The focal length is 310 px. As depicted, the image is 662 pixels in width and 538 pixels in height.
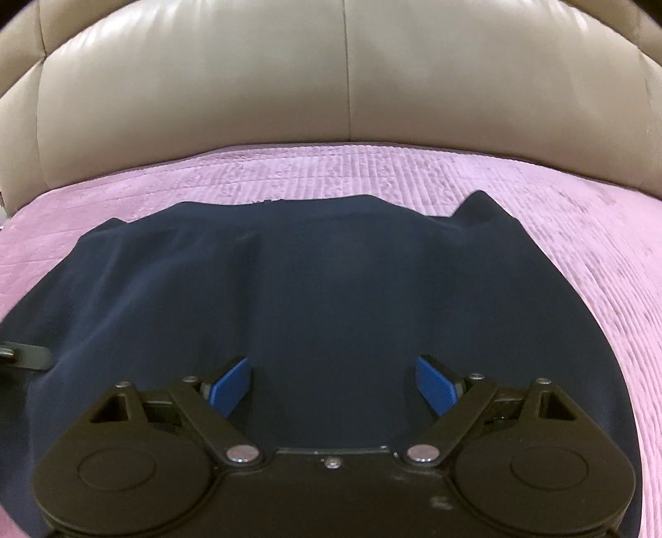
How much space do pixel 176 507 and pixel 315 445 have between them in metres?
0.090

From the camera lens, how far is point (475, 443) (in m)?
0.053

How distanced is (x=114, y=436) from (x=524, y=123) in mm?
645

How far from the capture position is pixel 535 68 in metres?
0.361

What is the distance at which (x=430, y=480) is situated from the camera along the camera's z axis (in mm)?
46

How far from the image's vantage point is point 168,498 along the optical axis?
0.119 ft

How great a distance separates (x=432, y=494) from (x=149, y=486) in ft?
0.163

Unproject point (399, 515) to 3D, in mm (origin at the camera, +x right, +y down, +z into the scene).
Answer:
(10, 36, 38)

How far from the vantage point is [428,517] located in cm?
3.6

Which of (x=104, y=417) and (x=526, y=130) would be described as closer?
(x=104, y=417)

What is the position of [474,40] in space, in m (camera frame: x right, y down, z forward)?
(0.231, -0.418, 0.355)

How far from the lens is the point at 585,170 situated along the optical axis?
1.519 ft

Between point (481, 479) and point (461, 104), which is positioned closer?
point (481, 479)

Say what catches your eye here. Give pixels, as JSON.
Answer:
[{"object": "garment", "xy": [331, 290]}, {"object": "beige padded headboard", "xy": [344, 83]}]

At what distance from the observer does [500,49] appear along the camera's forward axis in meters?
0.355

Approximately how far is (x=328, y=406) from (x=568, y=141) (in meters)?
0.650

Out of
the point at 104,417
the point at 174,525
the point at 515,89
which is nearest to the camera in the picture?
the point at 174,525

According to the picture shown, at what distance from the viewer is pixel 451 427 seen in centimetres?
6.2
